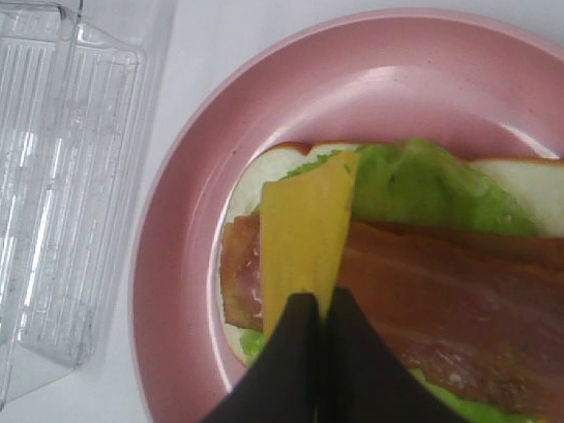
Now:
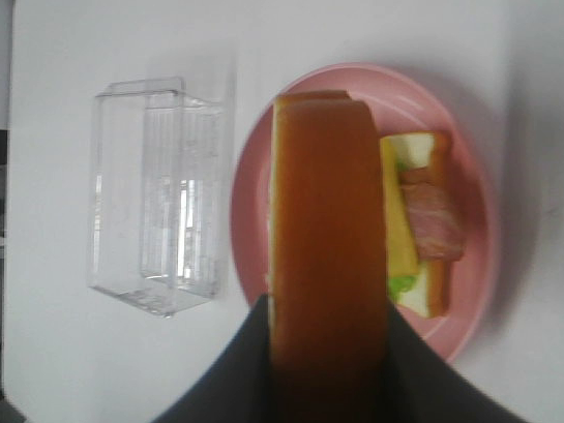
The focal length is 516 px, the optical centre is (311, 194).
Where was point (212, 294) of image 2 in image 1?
[77, 363]
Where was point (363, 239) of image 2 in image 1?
moved
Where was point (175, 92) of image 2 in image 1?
[63, 11]
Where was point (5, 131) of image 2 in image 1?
out of view
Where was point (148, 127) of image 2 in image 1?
[2, 68]
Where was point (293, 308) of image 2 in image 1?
moved
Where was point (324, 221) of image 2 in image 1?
moved
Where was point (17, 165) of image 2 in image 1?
out of view
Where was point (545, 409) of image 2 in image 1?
out of view
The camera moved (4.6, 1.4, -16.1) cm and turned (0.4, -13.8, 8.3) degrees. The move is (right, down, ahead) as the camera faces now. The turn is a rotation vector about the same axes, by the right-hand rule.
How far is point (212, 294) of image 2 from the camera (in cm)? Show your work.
Same point in image 1: (77, 363)
Lens distortion: small
Without the rotation = (77, 363) rotated by (-0.4, 13.8, -8.3) degrees = (238, 377)
Shift in y = 377 − 294 = 83 px
Pixels from centre = 377 − 194 = 183 px
Depth = (focal length × move down − pixels from centre × move ahead) ÷ shift = (516 × 1.4 − 183 × (-16.1)) ÷ 83 = (722.4 − (-2946.3)) ÷ 83 = 3668.7 ÷ 83 = 44.2 cm
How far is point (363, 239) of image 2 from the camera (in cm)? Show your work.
Same point in image 1: it moved, so can't triangulate
Estimated depth ≈ 8.5 cm
